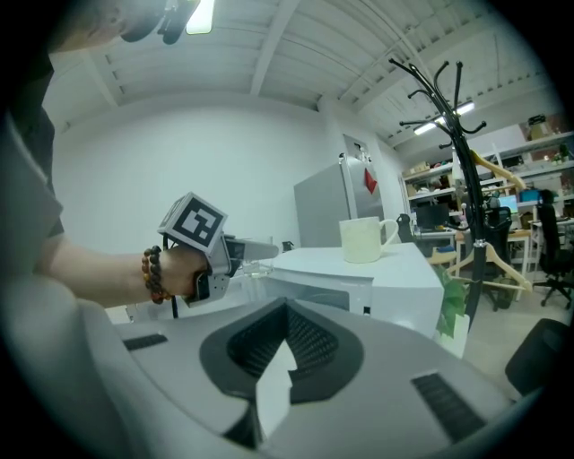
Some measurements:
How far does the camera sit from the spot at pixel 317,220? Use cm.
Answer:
Its depth is about 98 centimetres.
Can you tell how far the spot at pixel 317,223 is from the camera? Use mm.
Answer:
Close to 995 millimetres.
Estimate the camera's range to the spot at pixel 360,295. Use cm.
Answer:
I'd estimate 20 centimetres.
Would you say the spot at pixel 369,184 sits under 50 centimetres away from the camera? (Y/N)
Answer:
N
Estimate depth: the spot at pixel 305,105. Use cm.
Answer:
About 151 centimetres from the camera.
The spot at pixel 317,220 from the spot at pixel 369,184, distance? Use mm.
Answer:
It's about 446 millimetres.
